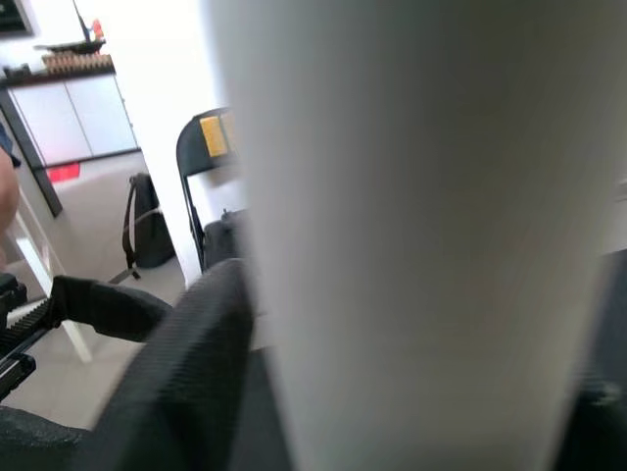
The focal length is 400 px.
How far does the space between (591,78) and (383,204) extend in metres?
0.026

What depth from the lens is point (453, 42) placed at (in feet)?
0.139

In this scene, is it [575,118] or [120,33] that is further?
[120,33]

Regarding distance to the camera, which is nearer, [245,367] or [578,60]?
[578,60]

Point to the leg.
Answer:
[422,245]

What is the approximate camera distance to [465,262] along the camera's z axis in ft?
0.165

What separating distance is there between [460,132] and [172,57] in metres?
0.978

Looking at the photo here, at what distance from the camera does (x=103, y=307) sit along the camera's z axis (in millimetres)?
206

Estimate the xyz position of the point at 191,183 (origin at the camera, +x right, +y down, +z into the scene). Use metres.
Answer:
(-0.313, -0.127, 1.009)

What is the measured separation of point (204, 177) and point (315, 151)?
100.0 cm

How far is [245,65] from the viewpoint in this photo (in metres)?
0.050

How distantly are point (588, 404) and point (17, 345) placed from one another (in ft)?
0.749

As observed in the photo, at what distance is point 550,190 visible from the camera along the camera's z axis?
0.047 metres

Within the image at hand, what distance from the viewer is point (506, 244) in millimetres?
50

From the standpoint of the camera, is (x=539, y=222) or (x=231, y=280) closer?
(x=539, y=222)

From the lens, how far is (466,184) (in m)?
0.047

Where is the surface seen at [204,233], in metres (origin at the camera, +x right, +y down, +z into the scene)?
(-0.288, 0.000, 1.039)

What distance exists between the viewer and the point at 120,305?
0.203 meters
